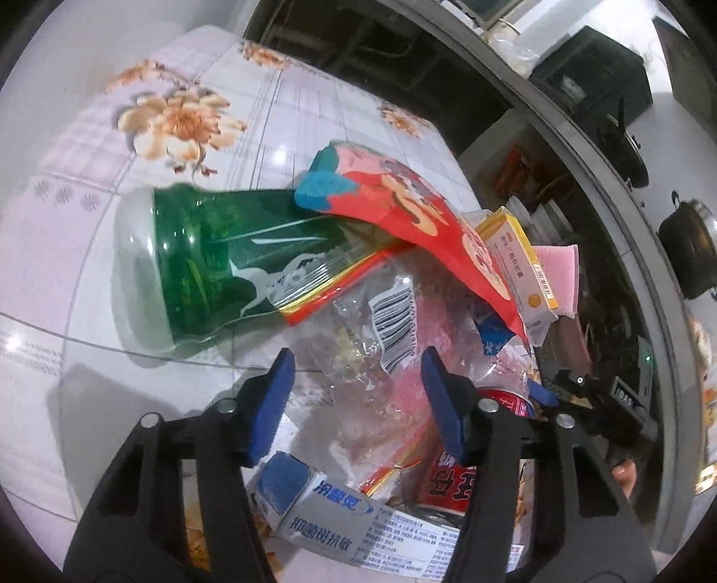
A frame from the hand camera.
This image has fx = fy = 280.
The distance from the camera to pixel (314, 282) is 11 cm.
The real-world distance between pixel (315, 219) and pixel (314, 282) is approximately 3 cm.
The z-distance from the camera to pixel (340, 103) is 35 cm.
